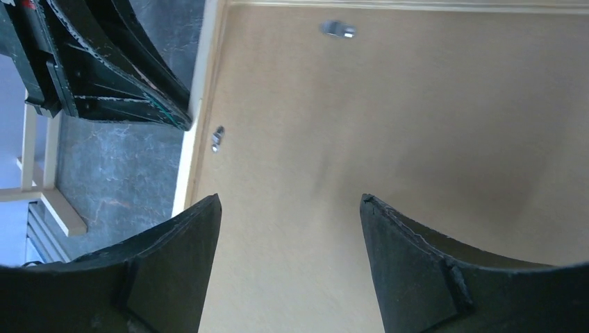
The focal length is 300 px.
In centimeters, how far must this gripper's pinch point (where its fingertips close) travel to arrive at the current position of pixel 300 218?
6.4

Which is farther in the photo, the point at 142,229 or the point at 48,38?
the point at 142,229

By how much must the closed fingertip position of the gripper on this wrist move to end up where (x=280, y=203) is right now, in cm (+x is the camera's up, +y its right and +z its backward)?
(-0.9, -0.8, -6.9)

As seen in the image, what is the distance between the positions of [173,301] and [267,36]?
0.182 metres

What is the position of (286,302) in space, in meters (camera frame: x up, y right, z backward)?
(-0.099, -0.005, -0.220)

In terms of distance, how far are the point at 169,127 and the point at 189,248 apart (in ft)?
0.741

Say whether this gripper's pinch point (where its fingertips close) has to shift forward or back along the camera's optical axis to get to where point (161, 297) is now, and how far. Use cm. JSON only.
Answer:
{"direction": "back", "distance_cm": 6.6}

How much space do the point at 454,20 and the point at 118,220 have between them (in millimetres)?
402

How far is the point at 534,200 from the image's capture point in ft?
0.440

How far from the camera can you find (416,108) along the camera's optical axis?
162mm

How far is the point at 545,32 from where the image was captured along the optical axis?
130mm

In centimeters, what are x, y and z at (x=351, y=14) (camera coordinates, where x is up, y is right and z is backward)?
(9.4, 3.5, -18.2)

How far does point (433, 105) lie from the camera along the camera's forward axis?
0.157 metres

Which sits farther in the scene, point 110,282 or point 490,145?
point 490,145

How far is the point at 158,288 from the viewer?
8.1 cm

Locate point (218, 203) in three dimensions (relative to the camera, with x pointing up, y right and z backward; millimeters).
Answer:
(-17, -36, -144)

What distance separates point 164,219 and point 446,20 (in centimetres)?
29.5

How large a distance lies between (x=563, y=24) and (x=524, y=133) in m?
0.047

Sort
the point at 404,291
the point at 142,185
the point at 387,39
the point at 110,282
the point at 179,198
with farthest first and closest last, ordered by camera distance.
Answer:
the point at 142,185 → the point at 179,198 → the point at 387,39 → the point at 404,291 → the point at 110,282

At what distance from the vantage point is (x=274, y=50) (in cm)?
21.0

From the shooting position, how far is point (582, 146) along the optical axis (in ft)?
0.408

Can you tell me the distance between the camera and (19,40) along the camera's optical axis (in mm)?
174

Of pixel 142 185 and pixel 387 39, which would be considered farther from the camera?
pixel 142 185

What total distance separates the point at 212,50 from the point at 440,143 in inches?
7.27

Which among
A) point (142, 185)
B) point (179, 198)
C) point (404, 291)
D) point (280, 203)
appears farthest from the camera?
point (142, 185)

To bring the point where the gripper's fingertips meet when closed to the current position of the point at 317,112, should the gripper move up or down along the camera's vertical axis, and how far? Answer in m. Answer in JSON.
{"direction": "up", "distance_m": 0.053}

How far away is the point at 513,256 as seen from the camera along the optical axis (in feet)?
0.456
